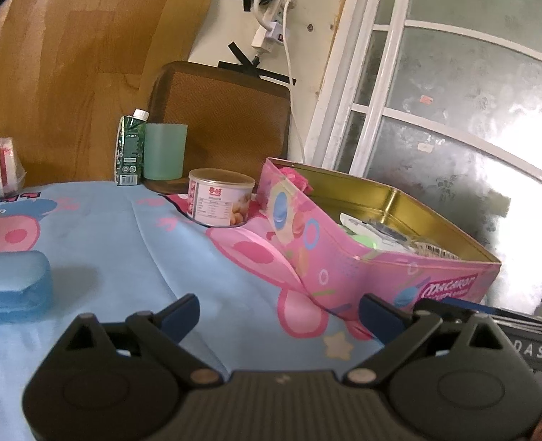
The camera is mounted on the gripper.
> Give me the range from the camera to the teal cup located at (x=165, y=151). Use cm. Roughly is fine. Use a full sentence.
Seen from the camera, the teal cup located at (x=165, y=151) lies at a depth of 43 centimeters.
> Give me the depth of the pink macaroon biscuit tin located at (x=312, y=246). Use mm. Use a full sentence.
The pink macaroon biscuit tin located at (x=312, y=246) appears at a camera distance of 239 millimeters.
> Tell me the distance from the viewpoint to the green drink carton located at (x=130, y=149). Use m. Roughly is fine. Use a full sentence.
The camera sees the green drink carton located at (x=130, y=149) at a depth of 0.40 meters.
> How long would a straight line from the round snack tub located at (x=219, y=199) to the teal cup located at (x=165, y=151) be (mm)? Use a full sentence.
The real-world distance between the round snack tub located at (x=219, y=199) and the teal cup located at (x=165, y=151) is approximately 203 millimeters.
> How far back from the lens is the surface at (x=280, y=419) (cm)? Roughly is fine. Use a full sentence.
The depth of the surface at (x=280, y=419) is 4 centimeters.
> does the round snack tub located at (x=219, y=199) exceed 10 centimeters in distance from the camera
yes
